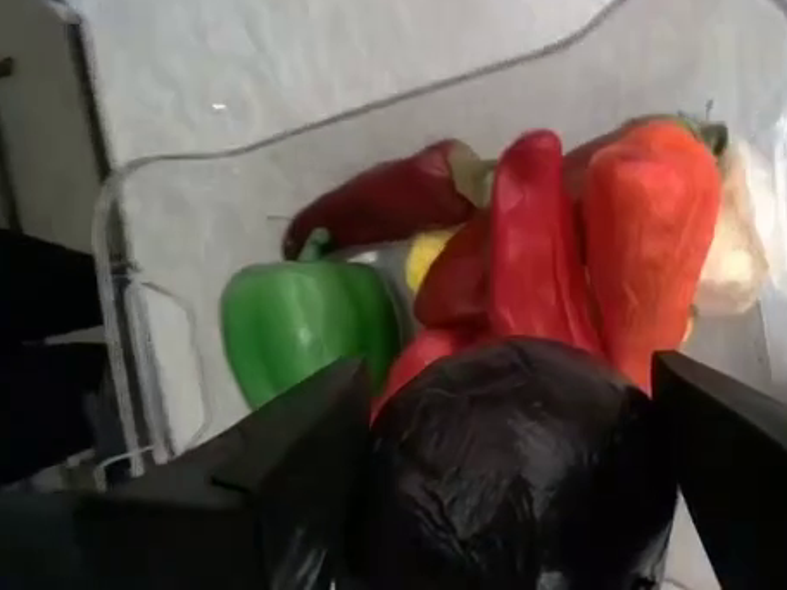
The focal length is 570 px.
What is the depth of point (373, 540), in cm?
8.4
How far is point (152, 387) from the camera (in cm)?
36.9
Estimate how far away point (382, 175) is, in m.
0.265
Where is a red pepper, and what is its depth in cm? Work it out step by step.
Position in the image: (401, 200)
Edge pixels: (369, 170), (392, 239)
Size in pixels = √((392 - 369)² + (239 - 170)²) = 73 px
Physical size ≈ 3.5 cm
Depth = focal length · physical size / size in pixels = 570 · 3.5 / 73 = 27.3 cm
